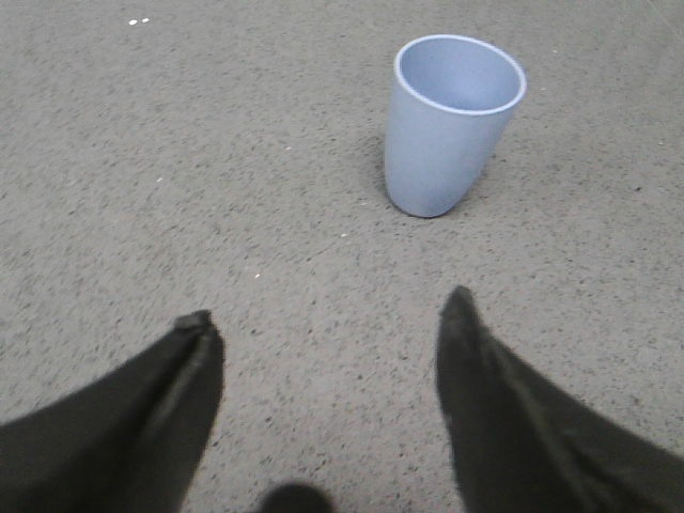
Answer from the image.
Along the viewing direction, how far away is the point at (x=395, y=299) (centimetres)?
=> about 33.4 centimetres
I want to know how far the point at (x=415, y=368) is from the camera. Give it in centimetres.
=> about 30.6 centimetres
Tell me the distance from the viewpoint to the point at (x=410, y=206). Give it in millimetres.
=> about 369 millimetres
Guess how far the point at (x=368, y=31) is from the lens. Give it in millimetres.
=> about 528 millimetres
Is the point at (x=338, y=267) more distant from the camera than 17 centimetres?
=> yep
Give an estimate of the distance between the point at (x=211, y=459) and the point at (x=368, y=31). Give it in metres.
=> about 0.421 metres
